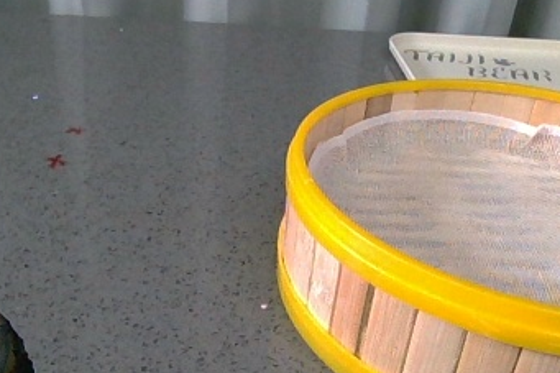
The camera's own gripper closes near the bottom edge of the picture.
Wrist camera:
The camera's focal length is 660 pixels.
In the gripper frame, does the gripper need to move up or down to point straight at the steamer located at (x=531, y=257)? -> down
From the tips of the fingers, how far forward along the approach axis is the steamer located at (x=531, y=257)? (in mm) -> 172 mm
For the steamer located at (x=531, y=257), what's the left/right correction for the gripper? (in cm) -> 12.4 cm right
